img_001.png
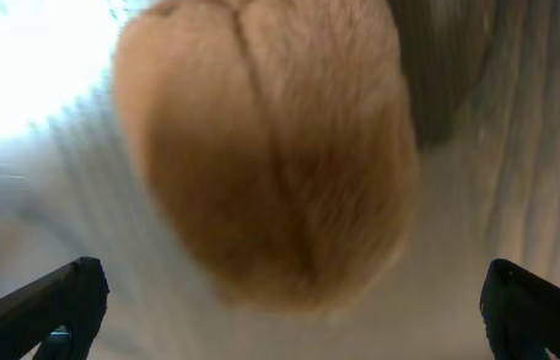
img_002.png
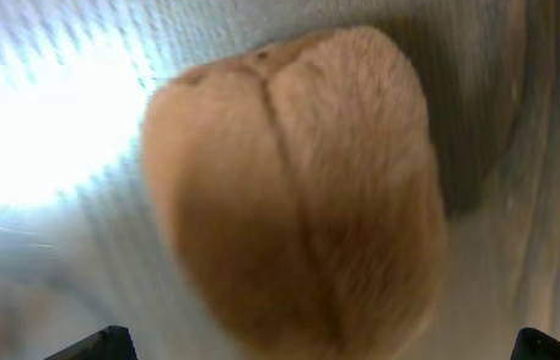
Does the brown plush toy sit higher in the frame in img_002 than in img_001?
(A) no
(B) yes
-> (A) no
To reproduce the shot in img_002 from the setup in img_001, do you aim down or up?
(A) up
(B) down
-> (A) up
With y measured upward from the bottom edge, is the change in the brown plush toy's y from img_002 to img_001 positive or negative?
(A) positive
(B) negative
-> (A) positive
